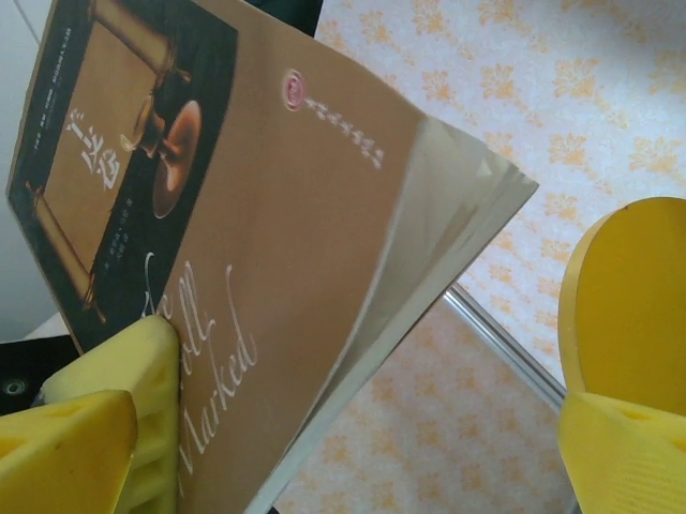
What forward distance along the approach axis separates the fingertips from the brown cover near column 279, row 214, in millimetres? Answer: 23
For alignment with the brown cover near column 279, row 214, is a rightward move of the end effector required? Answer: no
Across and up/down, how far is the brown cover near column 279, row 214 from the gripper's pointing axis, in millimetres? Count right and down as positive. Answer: -16, -38
